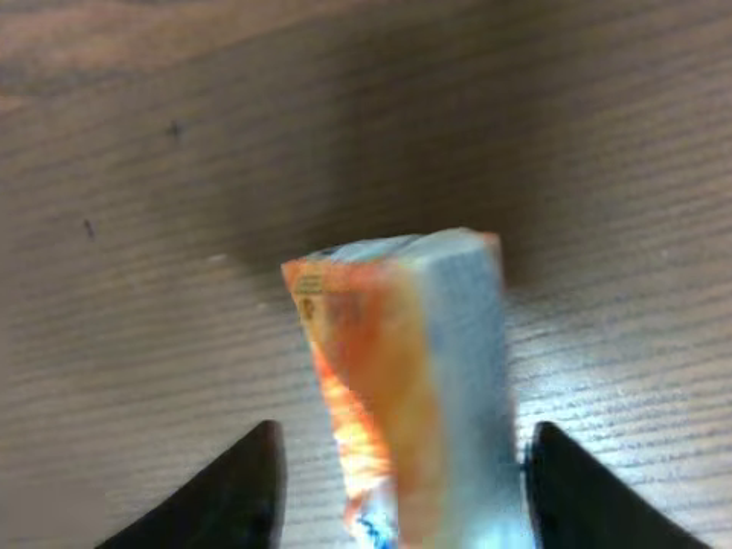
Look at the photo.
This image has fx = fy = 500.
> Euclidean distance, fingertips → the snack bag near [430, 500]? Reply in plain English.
The gap from the gripper tips to the snack bag near [430, 500] is around 0.014 m.
